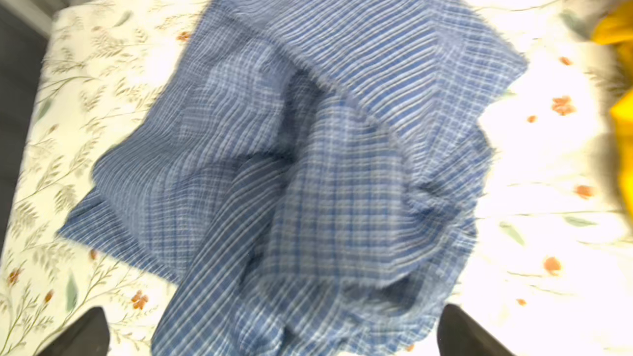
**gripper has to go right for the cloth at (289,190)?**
yes

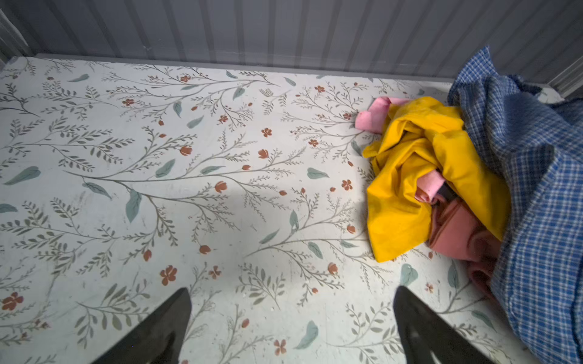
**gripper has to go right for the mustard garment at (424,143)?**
yes

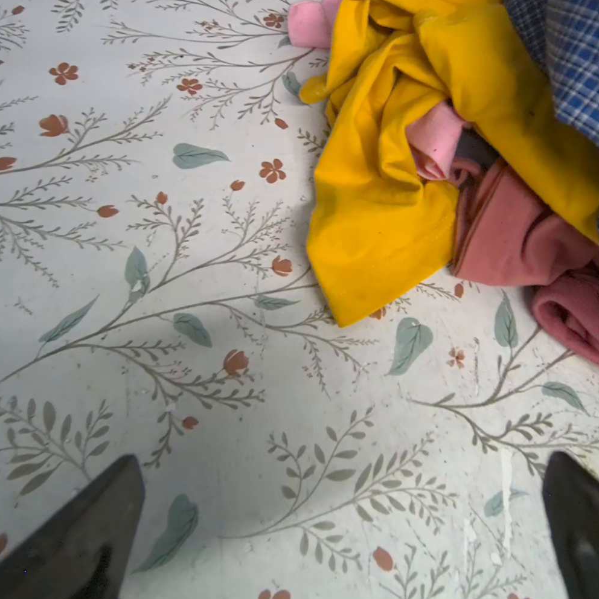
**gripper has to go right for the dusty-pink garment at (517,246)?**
yes

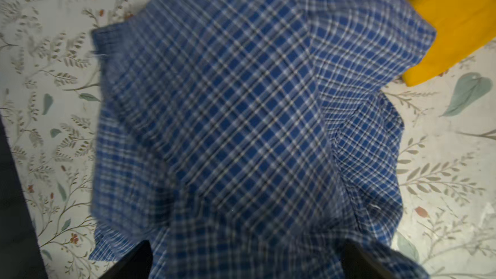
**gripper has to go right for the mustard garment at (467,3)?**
yes

